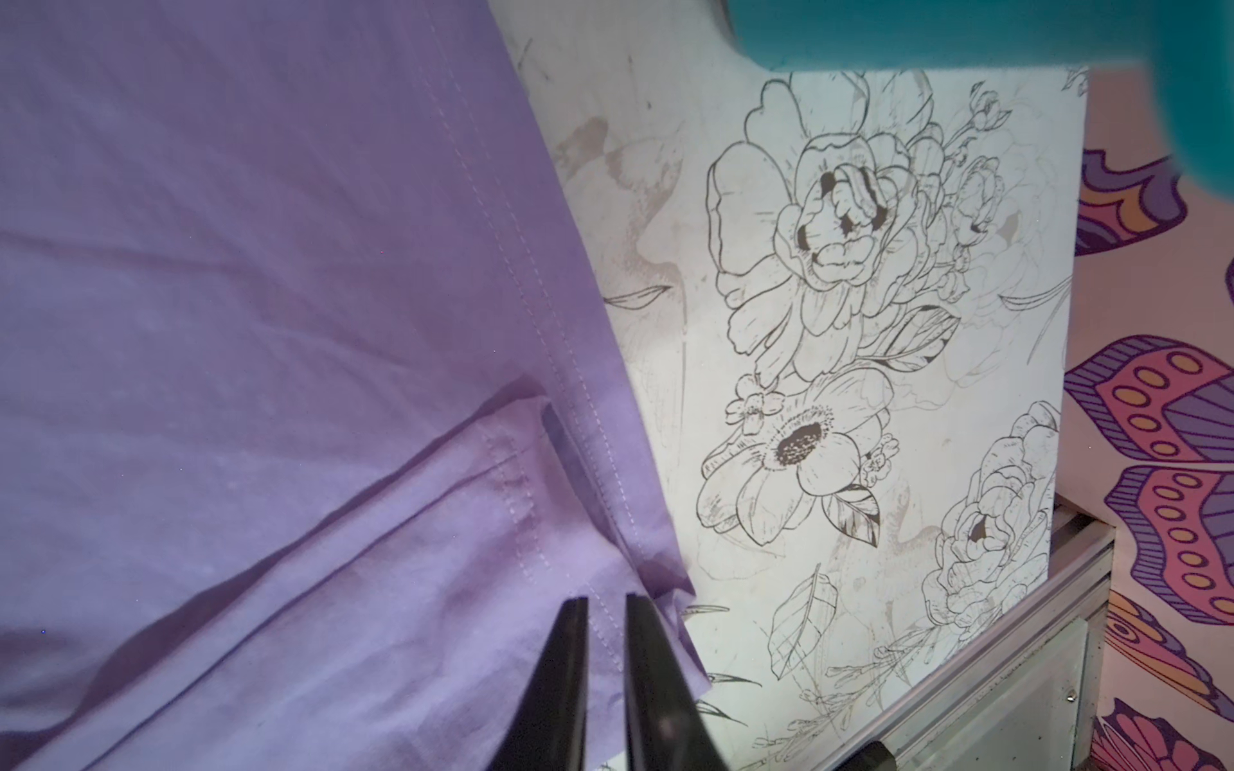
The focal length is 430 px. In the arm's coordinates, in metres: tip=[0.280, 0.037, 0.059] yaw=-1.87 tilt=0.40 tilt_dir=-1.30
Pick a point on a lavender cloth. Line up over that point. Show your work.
Lavender cloth: at (297, 274)
Spot straight below the gripper: (558, 503)
Error right in the picture ≈ -0.063 m
Error up in the picture ≈ 0.068 m
Picture right, in the arm's axes = (cos(yaw), sin(yaw)) = (cos(-1.87), sin(-1.87)) = (-0.295, -0.956)
Picture up, in the arm's axes = (-sin(yaw), cos(yaw)) = (0.956, -0.295)
Move = error right * picture right + error up * picture up = -0.063 * (-0.295, -0.956) + 0.068 * (0.956, -0.295) = (0.084, 0.040) m
Goal = tip + move = (0.280, 0.037) + (0.084, 0.040) = (0.364, 0.077) m
Distance to move = sqrt(0.084^2 + 0.040^2) = 0.093 m
Lined up before moving (within 0.02 m)? 0.093 >= 0.02, so no
